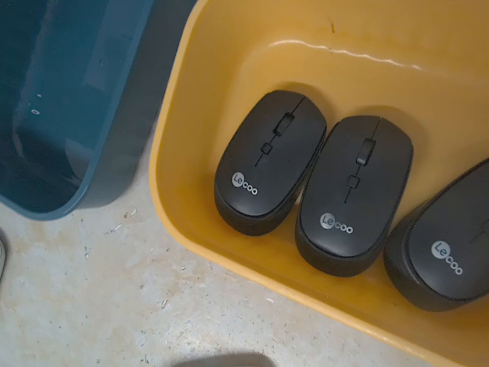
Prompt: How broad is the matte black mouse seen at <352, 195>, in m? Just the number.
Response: 0.055

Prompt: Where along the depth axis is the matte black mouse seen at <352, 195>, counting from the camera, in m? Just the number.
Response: 0.215

